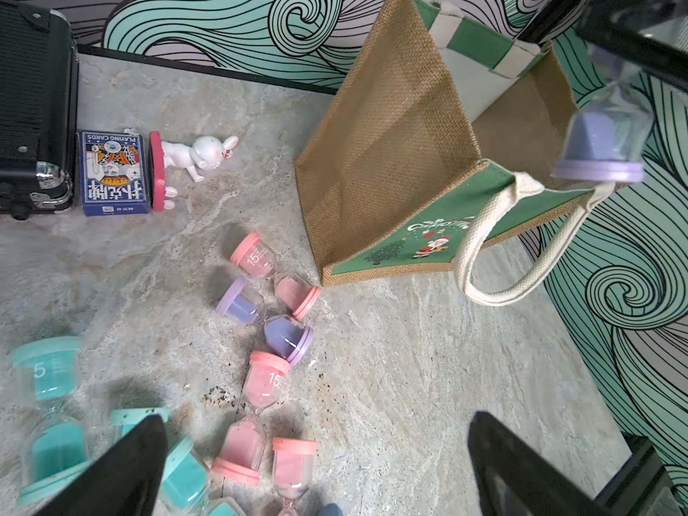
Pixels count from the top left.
### Tell me the sideways distance I'd have to cover to line up with the white rabbit at (207, 154).
(A) left: 12.9 cm
(B) right: 12.9 cm
(A) left: 12.9 cm

### Tell me the sideways distance I'd have to cover to line up with the white handle at (525, 188).
(A) right: 15.6 cm
(B) left: 15.6 cm
(A) right: 15.6 cm

### Tell me the sideways distance I'd have to cover to line up with the canvas bag at (420, 184).
(A) left: 8.8 cm
(B) right: 8.8 cm
(B) right: 8.8 cm

### Compute the depth of the white handle at (525, 188) in camera coordinates.
(A) 45.4 cm
(B) 91.4 cm
(C) 11.2 cm
(D) 22.5 cm
(D) 22.5 cm

